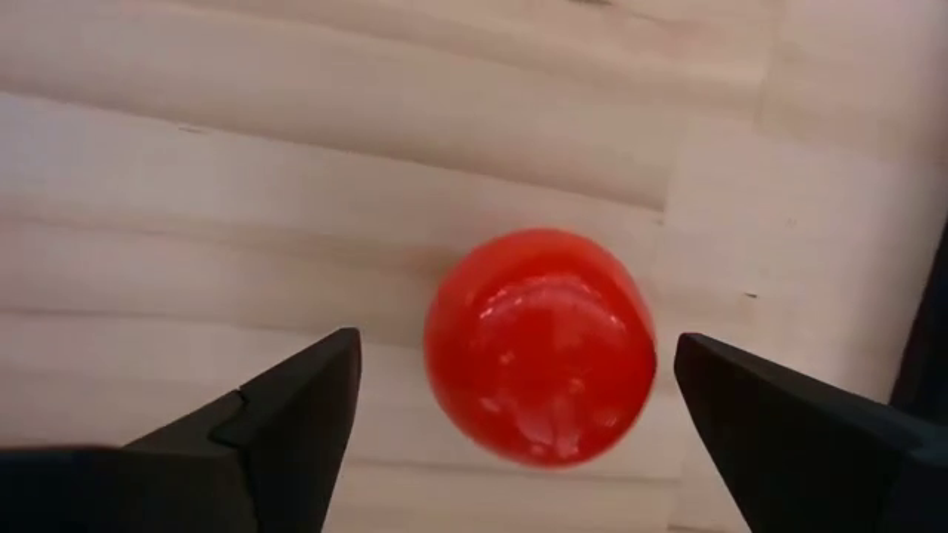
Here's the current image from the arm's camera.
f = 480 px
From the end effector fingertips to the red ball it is 13 millimetres.
